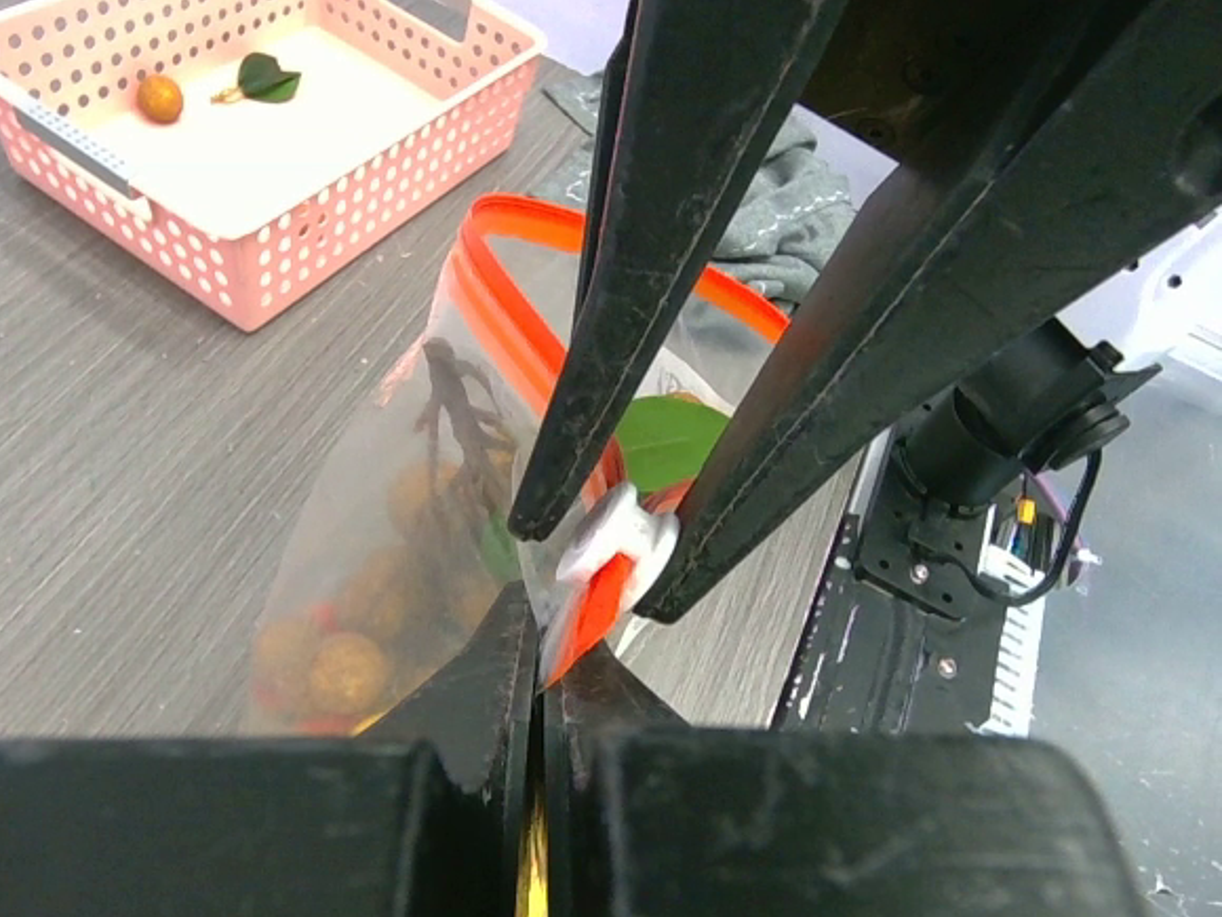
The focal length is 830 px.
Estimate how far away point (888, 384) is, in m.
0.084
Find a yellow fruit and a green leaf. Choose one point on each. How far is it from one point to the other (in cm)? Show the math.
Yellow fruit: pixel (156, 98), depth ~ 52.9 cm
Green leaf: pixel (264, 81), depth ~ 57.9 cm
Gap in the image plane ~ 6.4 cm
Depth gap = 57.9 - 52.9 = 5.0 cm
Straight-line distance = sqrt(gap in the image plane**2 + depth gap**2) = sqrt(6.4**2 + 5.0**2) = 8.1 cm
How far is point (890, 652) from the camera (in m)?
0.451
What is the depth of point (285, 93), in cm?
58.3
